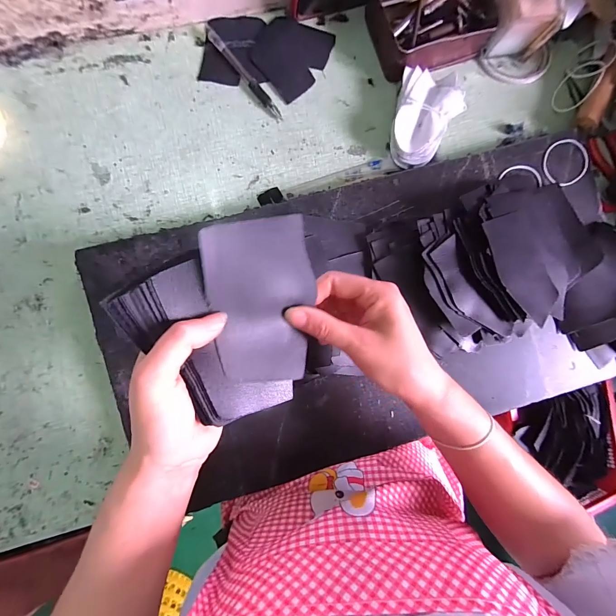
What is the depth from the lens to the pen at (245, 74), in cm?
37.0
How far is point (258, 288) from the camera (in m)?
0.220
